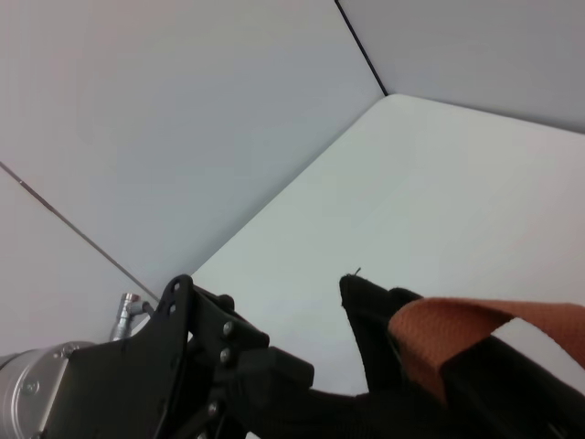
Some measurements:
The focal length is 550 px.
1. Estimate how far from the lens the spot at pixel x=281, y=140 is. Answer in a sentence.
The z-distance from the camera to the spot at pixel x=281, y=140 is 747 mm.
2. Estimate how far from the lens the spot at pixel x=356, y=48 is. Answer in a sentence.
The z-distance from the camera to the spot at pixel x=356, y=48 is 759 mm.
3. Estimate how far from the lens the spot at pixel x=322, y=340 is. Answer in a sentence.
The z-distance from the camera to the spot at pixel x=322, y=340 is 515 mm.
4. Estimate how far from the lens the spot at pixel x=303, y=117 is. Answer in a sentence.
The z-distance from the camera to the spot at pixel x=303, y=117 is 753 mm.
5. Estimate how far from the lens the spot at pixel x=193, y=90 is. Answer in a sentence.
The z-distance from the camera to the spot at pixel x=193, y=90 is 660 mm.
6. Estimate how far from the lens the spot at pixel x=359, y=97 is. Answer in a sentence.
The z-distance from the camera to the spot at pixel x=359, y=97 is 789 mm.
